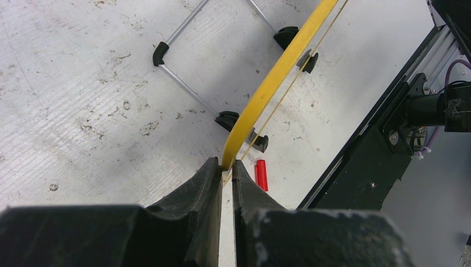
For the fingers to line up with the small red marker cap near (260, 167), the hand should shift 3.9 cm to the right.
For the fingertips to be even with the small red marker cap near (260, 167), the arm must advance 8.9 cm.
